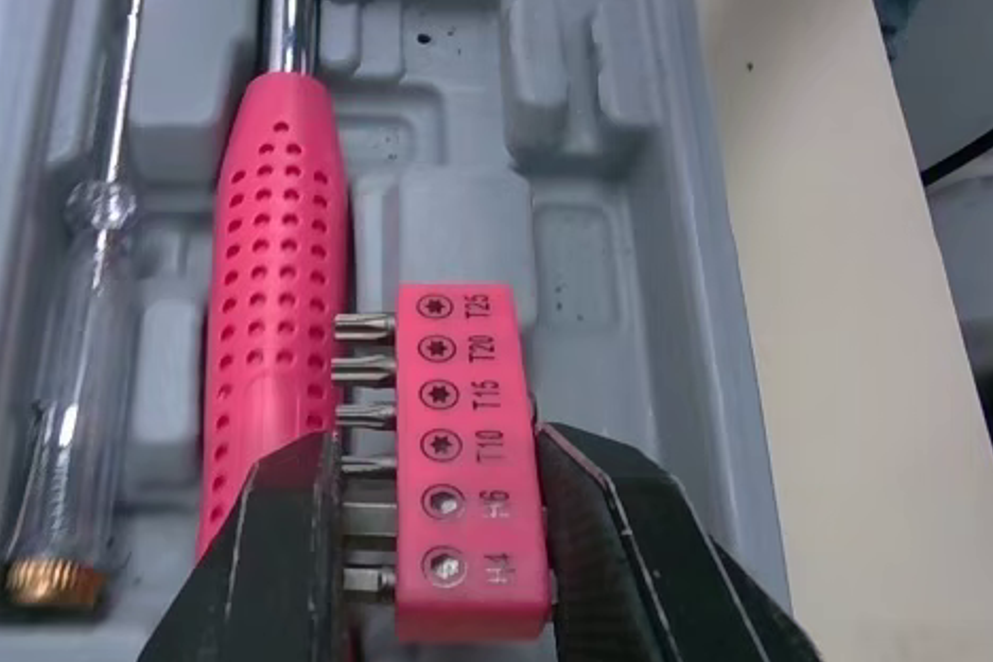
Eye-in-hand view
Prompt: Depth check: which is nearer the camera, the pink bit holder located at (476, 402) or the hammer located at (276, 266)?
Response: The pink bit holder

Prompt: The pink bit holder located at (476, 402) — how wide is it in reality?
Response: 0.016 m

